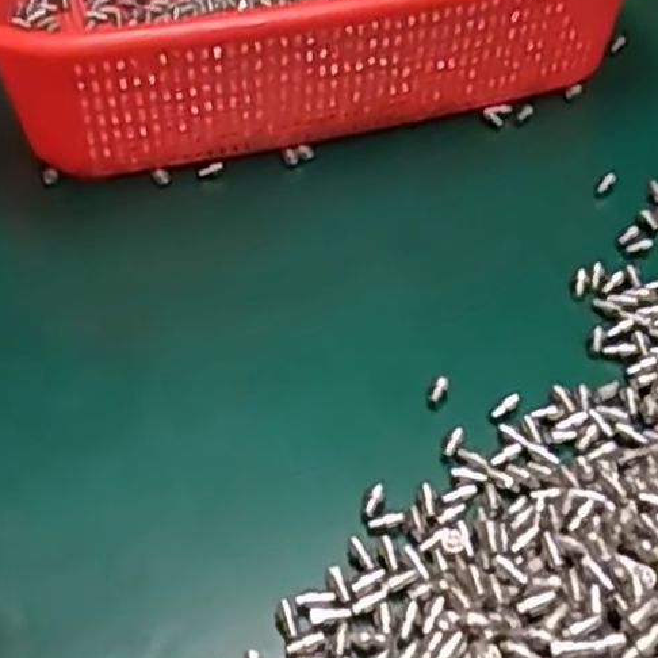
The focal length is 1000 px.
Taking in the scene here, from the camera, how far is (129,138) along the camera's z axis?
0.371m

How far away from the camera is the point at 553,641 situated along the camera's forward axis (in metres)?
0.244

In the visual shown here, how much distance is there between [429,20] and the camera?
0.363 meters

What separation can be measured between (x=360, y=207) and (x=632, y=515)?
17.5 centimetres

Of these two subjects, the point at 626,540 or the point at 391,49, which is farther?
the point at 391,49

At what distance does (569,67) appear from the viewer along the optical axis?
1.360ft

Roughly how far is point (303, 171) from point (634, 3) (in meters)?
0.197

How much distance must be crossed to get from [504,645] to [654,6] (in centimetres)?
35.2

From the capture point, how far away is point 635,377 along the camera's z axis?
0.310 meters

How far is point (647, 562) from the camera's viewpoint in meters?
0.259

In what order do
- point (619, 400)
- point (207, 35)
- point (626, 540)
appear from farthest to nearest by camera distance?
point (207, 35) → point (619, 400) → point (626, 540)

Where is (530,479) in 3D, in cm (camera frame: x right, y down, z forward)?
(5.6, 4.2, 28.3)

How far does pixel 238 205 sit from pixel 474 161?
3.83 inches

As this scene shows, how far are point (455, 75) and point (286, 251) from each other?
9.7 centimetres

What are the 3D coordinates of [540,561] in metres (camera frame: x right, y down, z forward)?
(0.054, 0.059, 0.260)

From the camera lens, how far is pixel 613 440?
293 millimetres

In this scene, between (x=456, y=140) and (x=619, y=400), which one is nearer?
(x=619, y=400)

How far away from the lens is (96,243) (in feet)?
1.230

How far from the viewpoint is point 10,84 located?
34.2 centimetres

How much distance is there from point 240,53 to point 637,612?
224 mm

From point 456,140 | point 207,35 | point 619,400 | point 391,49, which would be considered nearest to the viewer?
point 619,400

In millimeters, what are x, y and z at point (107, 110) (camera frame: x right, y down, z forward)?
(-81, -80, 357)
